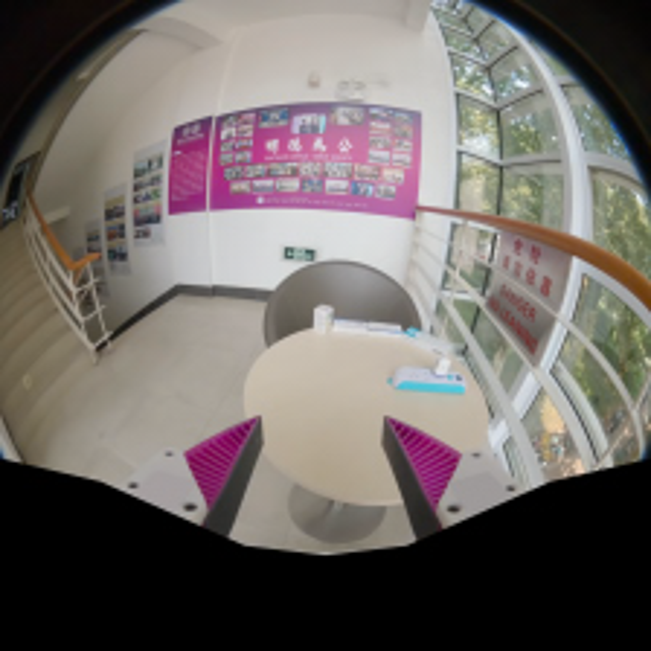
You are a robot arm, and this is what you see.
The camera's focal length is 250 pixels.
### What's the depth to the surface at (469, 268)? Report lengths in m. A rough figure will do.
2.4 metres

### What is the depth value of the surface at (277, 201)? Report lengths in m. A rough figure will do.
2.3 metres

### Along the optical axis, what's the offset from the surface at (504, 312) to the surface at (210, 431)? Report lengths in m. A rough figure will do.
0.6 metres

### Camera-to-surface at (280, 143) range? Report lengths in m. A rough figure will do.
2.0 metres

